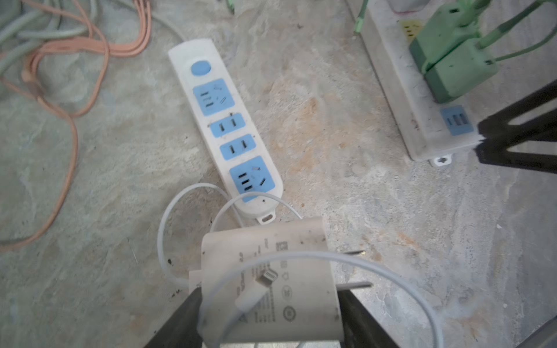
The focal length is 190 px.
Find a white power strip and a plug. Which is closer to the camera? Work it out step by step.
White power strip: at (224, 129), depth ≈ 19.4 cm
Plug: at (268, 280), depth ≈ 8.0 cm
Depths: 8.0 < 19.4
Closer to the camera: plug
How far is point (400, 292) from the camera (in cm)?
20.7
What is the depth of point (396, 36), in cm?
25.2
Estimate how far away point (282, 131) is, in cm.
23.4
